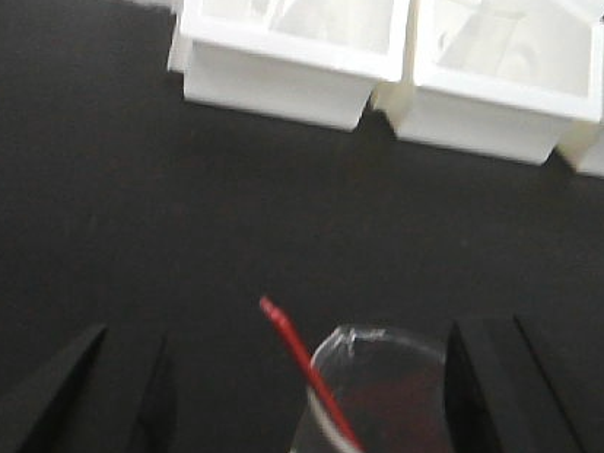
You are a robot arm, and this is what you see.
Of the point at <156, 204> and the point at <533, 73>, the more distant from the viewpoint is the point at <533, 73>.
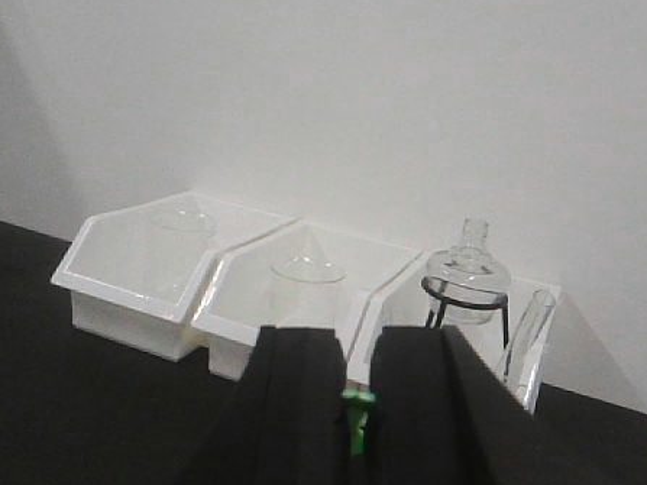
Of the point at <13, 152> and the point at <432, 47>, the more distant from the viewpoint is the point at <13, 152>.
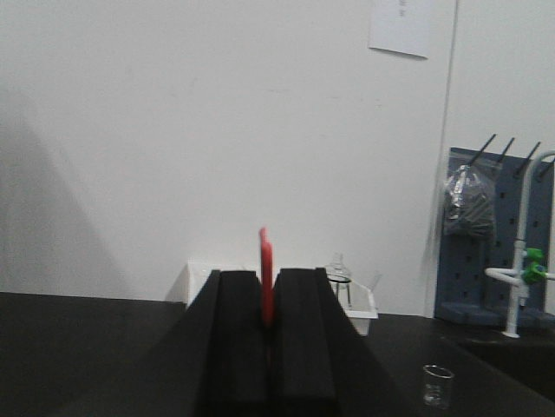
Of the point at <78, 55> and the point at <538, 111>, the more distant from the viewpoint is the point at <538, 111>.
